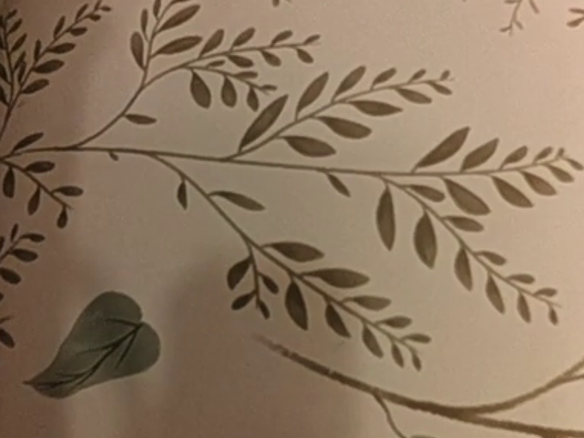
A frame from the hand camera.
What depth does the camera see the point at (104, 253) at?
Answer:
about 0.107 metres
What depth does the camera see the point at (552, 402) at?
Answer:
about 0.095 metres
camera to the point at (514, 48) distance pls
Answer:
about 0.114 metres
